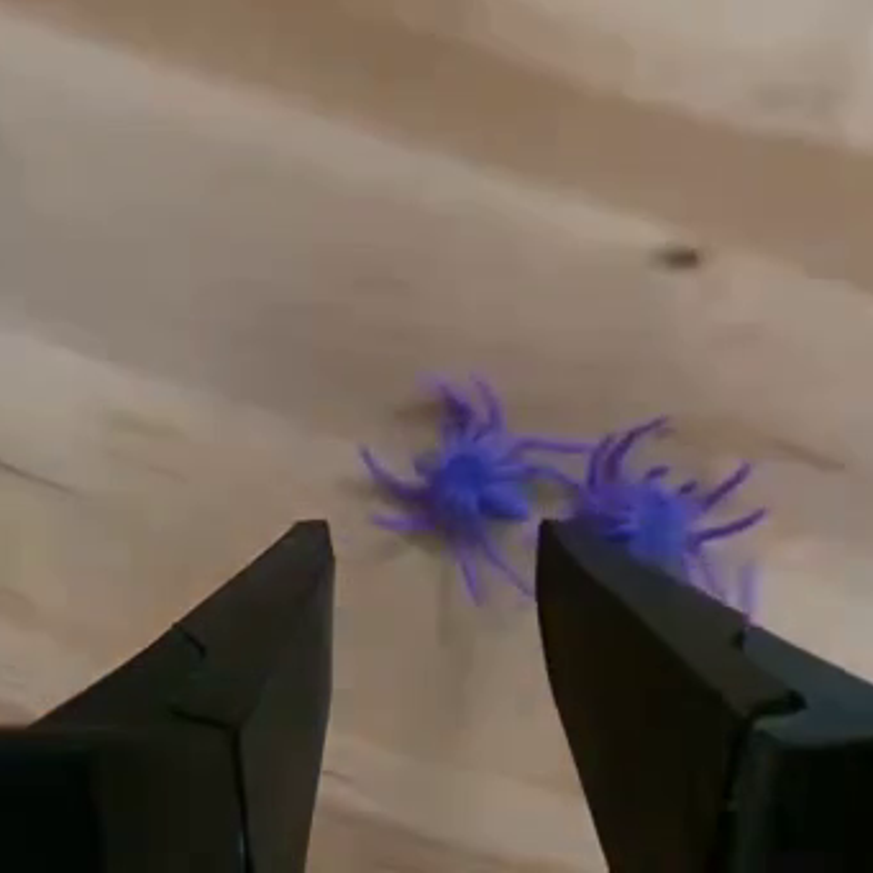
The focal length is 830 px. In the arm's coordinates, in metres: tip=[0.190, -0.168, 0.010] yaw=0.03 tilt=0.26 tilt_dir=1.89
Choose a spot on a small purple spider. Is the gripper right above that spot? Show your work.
Small purple spider: pixel (474, 472)
Spot straight below the gripper: (446, 510)
Gap right in the picture ≈ 0.004 m
Gap up in the picture ≈ 0.006 m
Picture right, in the arm's axes = (cos(yaw), sin(yaw)) = (cos(0.03), sin(0.03)) = (1.000, 0.030)
Picture up, in the arm's axes = (-sin(yaw), cos(yaw)) = (-0.030, 1.000)
Move = gap right · picture right + gap up · picture up = 0.004 · (1.000, 0.030) + 0.006 · (-0.030, 1.000) = (0.004, 0.006) m
New position = tip + move = (0.190, -0.168) + (0.004, 0.006) = (0.194, -0.162) m
Length of the move = √(0.004² + 0.006²) = 0.007 m
Lined up (within 0.02 m)? 0.007 < 0.02, so yes
